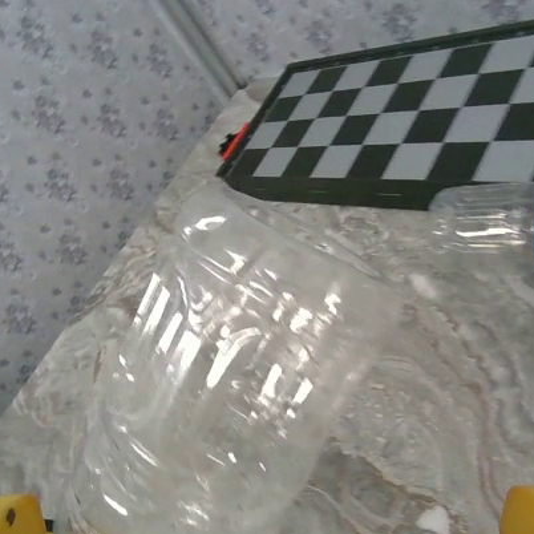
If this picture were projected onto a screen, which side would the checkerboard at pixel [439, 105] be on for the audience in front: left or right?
right
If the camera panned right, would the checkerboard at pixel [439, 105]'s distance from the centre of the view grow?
no
